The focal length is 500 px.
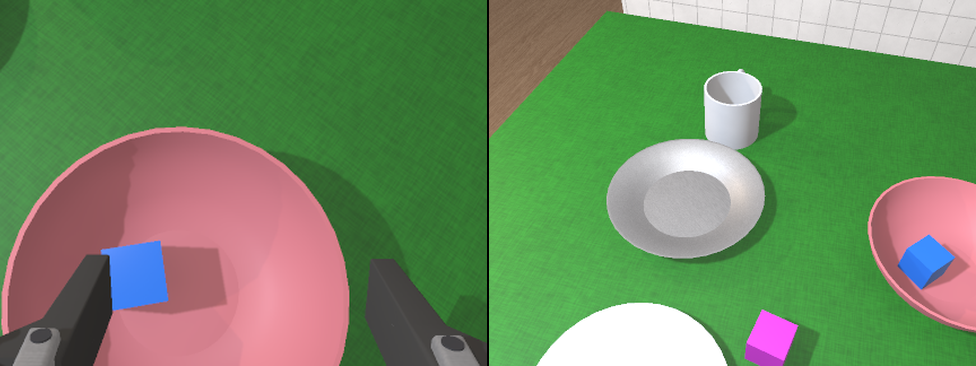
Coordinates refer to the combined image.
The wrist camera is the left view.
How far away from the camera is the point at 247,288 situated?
33.0cm

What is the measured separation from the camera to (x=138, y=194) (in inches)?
12.62

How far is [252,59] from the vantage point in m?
0.370

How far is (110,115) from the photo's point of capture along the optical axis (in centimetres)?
34.5

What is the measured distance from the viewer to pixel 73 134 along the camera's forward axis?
1.110 ft

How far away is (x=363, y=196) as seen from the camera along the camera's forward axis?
360 mm

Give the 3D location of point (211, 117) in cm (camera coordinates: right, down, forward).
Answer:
(-2.3, -4.7, 35.6)

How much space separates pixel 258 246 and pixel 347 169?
8.8 centimetres

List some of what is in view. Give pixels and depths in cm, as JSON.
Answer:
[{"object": "bowl", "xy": [225, 291], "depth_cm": 32.9}, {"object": "cube", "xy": [137, 275], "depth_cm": 28.7}]

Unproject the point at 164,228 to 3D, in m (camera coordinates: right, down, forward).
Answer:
(-0.053, 0.030, 0.330)

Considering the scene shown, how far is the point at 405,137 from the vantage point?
37.5 centimetres

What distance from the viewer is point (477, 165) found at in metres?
0.378
